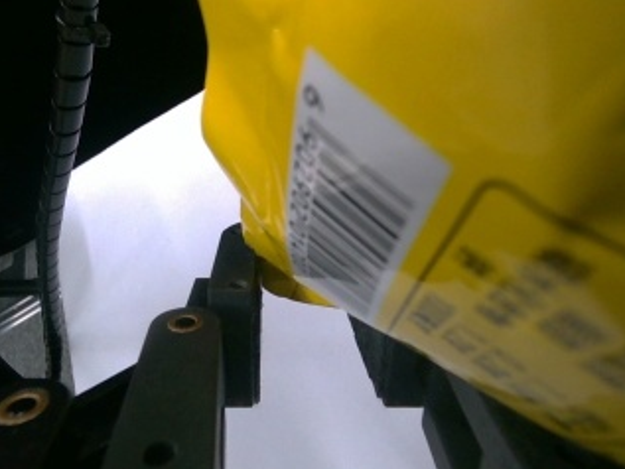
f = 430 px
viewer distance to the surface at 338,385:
21.1 centimeters.
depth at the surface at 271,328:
23.7 centimeters.
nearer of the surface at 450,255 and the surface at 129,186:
The surface at 450,255.
